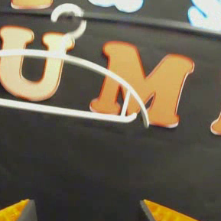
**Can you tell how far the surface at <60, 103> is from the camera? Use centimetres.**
91 centimetres

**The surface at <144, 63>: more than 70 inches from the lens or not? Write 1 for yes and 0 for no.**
0

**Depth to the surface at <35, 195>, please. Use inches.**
41 inches

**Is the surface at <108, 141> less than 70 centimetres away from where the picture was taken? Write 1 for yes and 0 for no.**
0

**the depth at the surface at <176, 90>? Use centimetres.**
83 centimetres

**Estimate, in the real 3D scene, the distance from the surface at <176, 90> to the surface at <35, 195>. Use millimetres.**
804 millimetres

